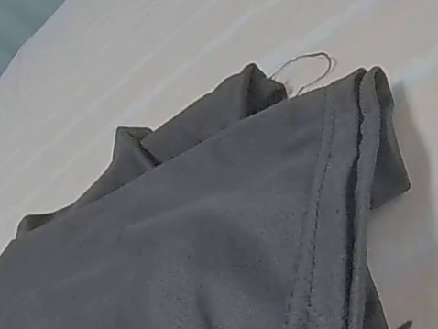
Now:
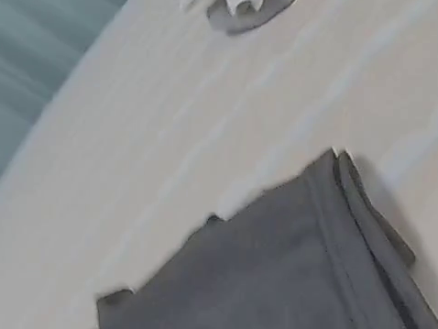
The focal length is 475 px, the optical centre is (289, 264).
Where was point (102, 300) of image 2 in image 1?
[123, 133]
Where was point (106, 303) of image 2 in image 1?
[127, 136]
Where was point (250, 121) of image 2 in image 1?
out of view
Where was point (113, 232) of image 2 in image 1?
[146, 81]
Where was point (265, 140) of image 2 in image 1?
[322, 12]
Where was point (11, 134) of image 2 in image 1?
out of view
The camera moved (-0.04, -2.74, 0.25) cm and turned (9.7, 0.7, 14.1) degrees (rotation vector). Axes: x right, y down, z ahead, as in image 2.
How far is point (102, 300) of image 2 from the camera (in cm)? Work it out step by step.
Match in image 1: (123, 133)
Lens distortion: too large to triangulate
Estimated depth: about 28.0 cm
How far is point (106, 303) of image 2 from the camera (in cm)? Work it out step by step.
Match in image 1: (127, 136)
Lens distortion: too large to triangulate
Estimated depth: about 27.6 cm
